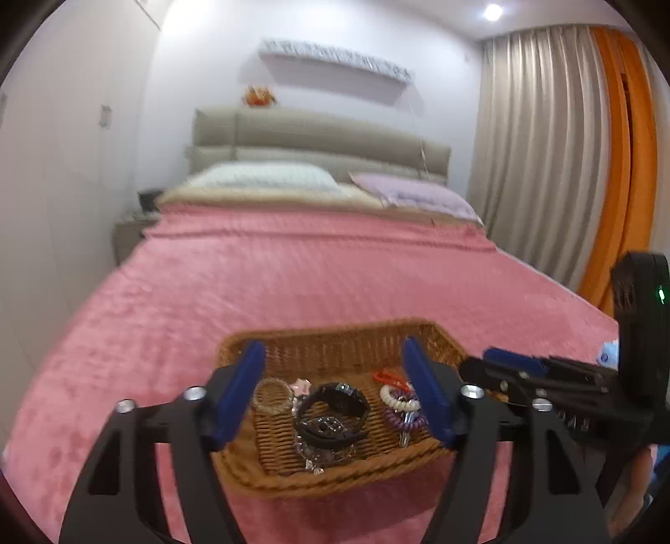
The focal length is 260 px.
Query: Determine whether the basket near <335, 339> is positioned farther from the camera than point <199, 296>. (Y/N)
Result: N.
Query: Which sits further from the lens, the headboard near <318, 142> or the bed near <293, 285>?
Result: The headboard is more distant.
Query: distance camera point <311, 253>
Result: It's roughly 73.0 cm from the lens.
Query: Depth reading at point <148, 347>?
Result: Looks like 29.0 cm.
Query: Can you tell how far point <134, 138> is from the camera?
Result: Maybe 120.1 cm.
Query: Depth estimate for point <282, 132>, please.
Result: Looks like 140.2 cm.
Query: Kindly provide the distance between the headboard near <318, 142> and the basket near <335, 339>.
Result: ~150.8 cm
